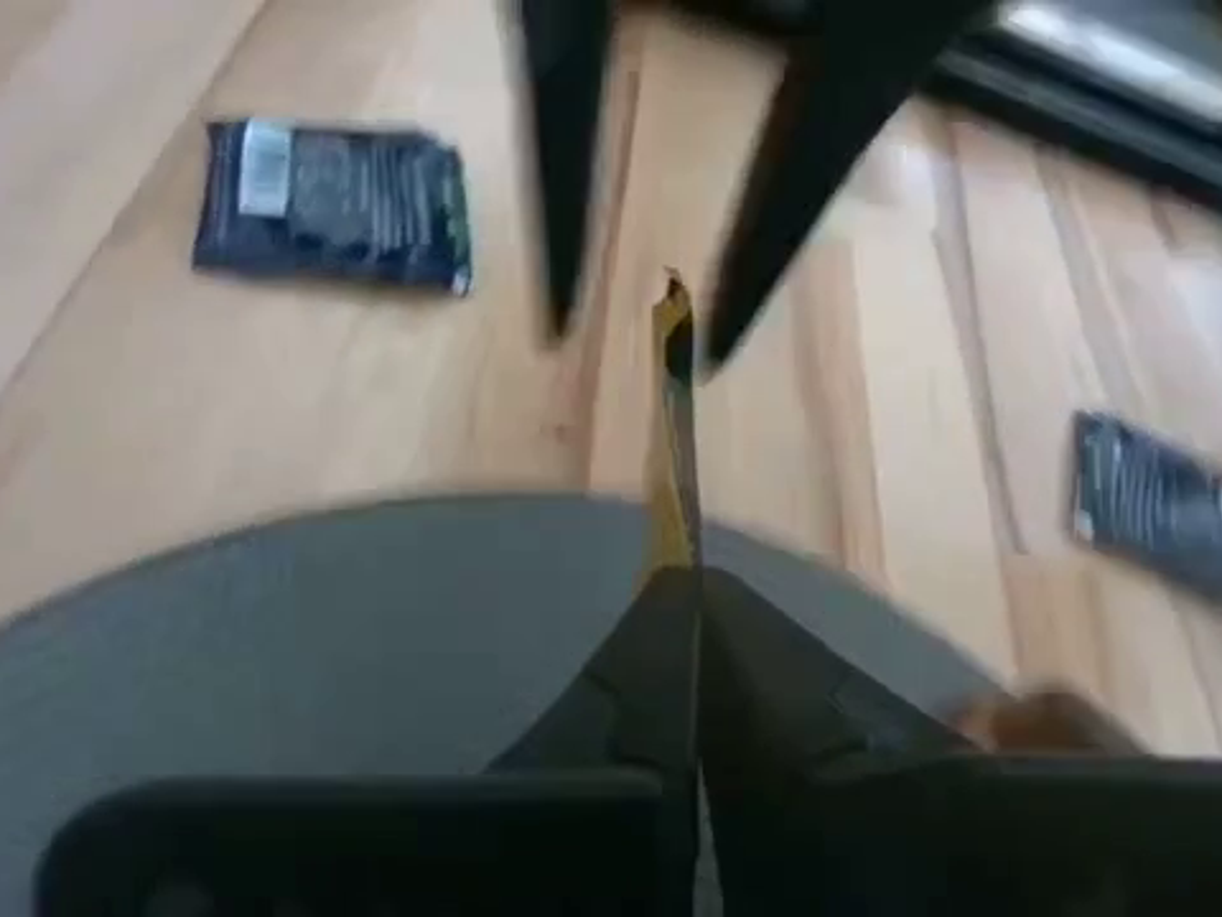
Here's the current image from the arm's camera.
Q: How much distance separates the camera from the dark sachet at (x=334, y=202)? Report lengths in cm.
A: It's roughly 23.6 centimeters from the lens.
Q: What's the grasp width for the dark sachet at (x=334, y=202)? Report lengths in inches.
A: Looks like 2.8 inches.
